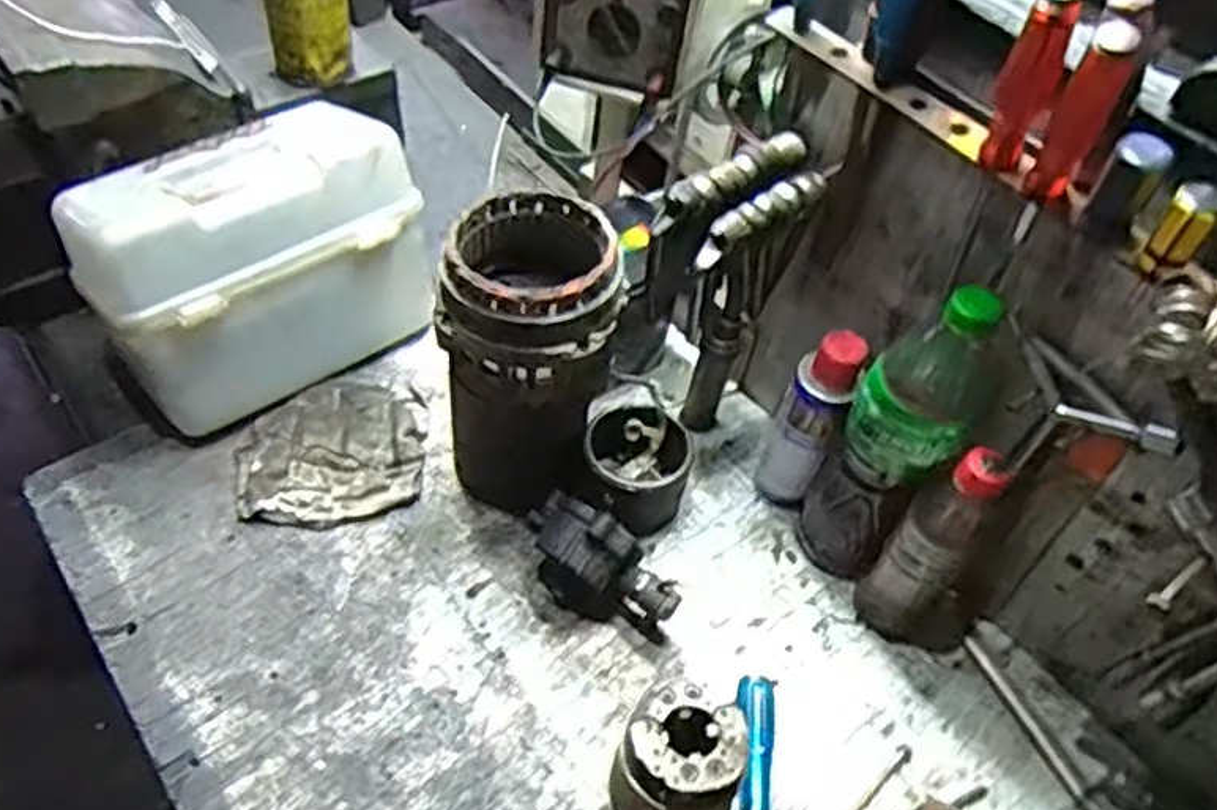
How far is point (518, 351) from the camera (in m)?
0.660
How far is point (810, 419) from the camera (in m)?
0.718
